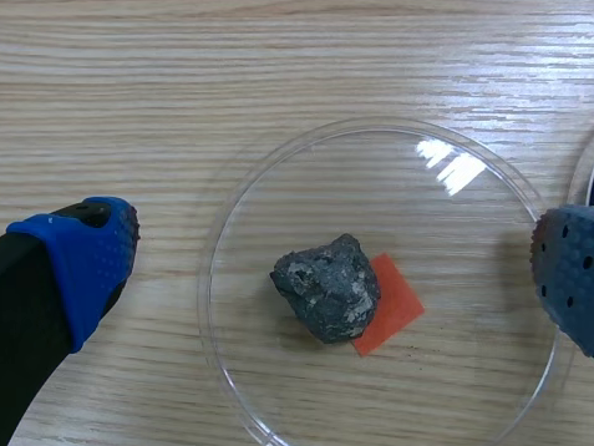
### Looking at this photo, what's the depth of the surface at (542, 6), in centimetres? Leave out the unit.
13.3

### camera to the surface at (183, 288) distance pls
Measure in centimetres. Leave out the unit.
13.4

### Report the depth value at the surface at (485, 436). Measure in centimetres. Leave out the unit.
12.3

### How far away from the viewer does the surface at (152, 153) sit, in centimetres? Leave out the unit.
13.8

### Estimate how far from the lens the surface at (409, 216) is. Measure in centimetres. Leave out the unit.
13.0

